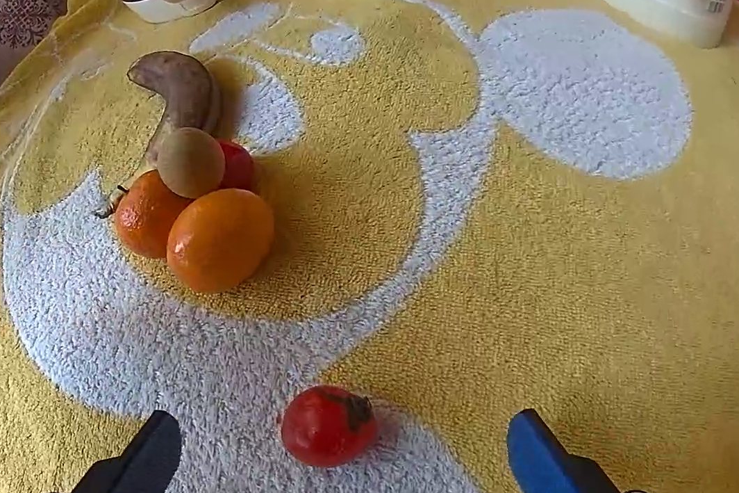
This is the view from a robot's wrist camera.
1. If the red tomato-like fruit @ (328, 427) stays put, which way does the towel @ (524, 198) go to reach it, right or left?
Left
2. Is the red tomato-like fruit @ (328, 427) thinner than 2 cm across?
No
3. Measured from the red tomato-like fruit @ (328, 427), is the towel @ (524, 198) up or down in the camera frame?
Up
